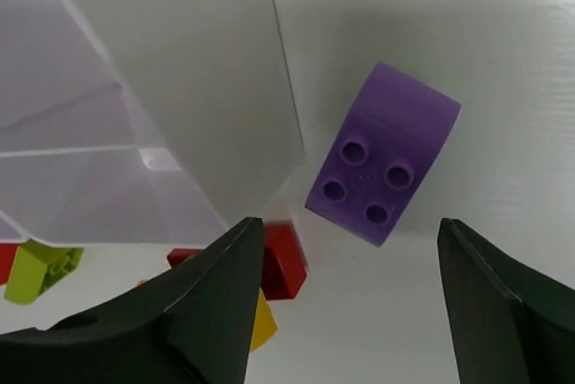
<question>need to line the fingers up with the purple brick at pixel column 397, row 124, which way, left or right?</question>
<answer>right</answer>
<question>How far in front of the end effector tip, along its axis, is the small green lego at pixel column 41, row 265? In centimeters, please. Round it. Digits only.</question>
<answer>5</answer>
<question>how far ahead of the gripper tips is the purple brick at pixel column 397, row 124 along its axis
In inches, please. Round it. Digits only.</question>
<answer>1</answer>
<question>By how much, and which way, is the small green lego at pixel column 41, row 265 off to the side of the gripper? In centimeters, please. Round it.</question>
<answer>17 to the left</answer>
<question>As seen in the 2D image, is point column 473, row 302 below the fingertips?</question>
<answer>yes</answer>
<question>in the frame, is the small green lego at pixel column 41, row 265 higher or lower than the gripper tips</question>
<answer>lower</answer>
